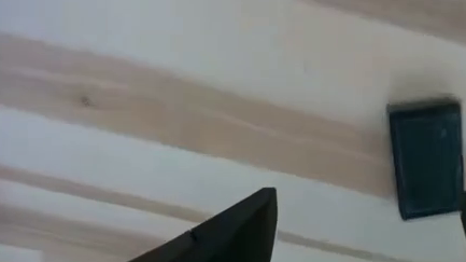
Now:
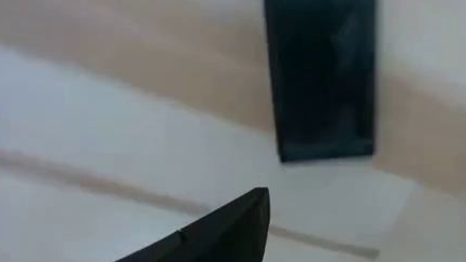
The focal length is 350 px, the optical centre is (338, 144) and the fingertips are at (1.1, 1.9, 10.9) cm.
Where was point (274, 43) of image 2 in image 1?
[400, 150]
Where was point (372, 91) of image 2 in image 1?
[462, 169]
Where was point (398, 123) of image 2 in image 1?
out of view
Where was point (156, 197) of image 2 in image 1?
[318, 243]
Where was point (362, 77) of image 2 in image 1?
[456, 164]
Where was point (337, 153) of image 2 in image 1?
[440, 210]
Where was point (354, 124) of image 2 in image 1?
[451, 191]
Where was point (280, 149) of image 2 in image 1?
[400, 210]
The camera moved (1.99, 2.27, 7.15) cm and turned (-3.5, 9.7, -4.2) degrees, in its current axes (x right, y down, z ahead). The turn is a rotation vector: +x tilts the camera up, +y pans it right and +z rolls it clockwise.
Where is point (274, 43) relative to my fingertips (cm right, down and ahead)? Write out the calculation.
In image 1: (400, 150)
Lens distortion: small
Corrected for the turn = (400, 150) rotated by (3.5, -9.7, 4.2) degrees = (340, 131)
Shift in y = 131 - 43 = 88 px
Pixels from centre = 131 - 144 = -13 px
Depth = (focal length * move down - pixels from centre * move ahead) / shift = (350 * 2.27 - (-13) * 7.15) / 88 = (794.5 - (-92.95)) / 88 = 887.45 / 88 = 10.1 cm
Right of the camera = (x - centre x) * depth / focal length = (274 - 338) * 10.1 / 350 = -1.8 cm
Down from the camera = (y - centre y) * depth / focal length = (43 - 144) * 10.1 / 350 = -2.9 cm
From the fingertips = (right, down, depth) - fingertips = (-1.8, -2.9, 10.1) - (1.1, 1.9, 10.9) = (-2.9, -4.8, -0.8) cm
Between the fingers? no
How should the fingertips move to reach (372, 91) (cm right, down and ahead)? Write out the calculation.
In image 1: (462, 169)
Lens distortion: small
Corrected for the turn = (462, 169) rotated by (3.5, -9.7, 4.2) degrees = (397, 153)
Shift in y = 153 - 91 = 62 px
Pixels from centre = 153 - 144 = 9 px
Depth = (focal length * move down - pixels from centre * move ahead) / shift = (350 * 2.27 - 9 * 7.15) / 62 = (794.5 - 64.35) / 62 = 730.15 / 62 = 11.8 cm
Right of the camera = (x - centre x) * depth / focal length = (372 - 338) * 11.8 / 350 = 1.1 cm
Down from the camera = (y - centre y) * depth / focal length = (91 - 144) * 11.8 / 350 = -1.8 cm
From the fingertips = (right, down, depth) - fingertips = (1.1, -1.8, 11.8) - (1.1, 1.9, 10.9) = (0.0, -3.7, 0.9) cm
Between the fingers? no
